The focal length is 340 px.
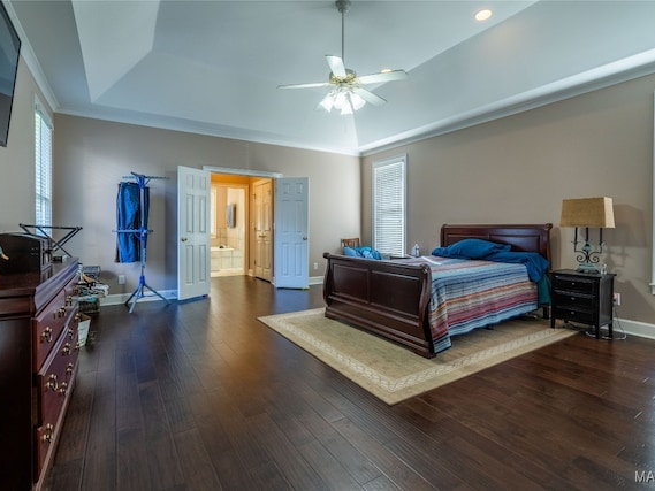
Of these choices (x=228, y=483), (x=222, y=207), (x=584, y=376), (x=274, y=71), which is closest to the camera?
(x=228, y=483)

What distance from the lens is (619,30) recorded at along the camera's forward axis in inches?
124

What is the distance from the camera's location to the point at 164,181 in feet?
18.3

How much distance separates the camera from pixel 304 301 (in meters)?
5.37

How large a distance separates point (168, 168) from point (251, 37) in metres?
2.54

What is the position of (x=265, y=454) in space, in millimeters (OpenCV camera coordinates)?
(-313, 1064, 1754)

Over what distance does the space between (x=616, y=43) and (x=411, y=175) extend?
3.42m

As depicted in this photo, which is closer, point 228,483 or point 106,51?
point 228,483

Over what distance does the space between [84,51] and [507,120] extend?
5088 mm

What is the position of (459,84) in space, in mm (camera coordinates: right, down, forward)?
(1817, -2205, 4618)

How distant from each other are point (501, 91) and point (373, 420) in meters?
4.25

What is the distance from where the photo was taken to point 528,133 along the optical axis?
4477 millimetres

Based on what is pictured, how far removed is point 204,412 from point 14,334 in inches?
44.9

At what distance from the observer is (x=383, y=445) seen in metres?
1.81

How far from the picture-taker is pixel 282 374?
2.72 meters

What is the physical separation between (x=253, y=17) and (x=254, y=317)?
11.3ft

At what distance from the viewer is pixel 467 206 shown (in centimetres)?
533

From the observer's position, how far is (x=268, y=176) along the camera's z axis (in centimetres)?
657

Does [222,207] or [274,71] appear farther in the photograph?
[222,207]

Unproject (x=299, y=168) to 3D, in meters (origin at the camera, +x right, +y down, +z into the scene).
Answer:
(-0.55, -1.56, 6.95)

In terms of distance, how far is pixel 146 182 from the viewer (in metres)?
5.37

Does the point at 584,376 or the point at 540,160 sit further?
the point at 540,160

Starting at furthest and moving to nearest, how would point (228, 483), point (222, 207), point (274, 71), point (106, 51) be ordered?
point (222, 207) → point (274, 71) → point (106, 51) → point (228, 483)
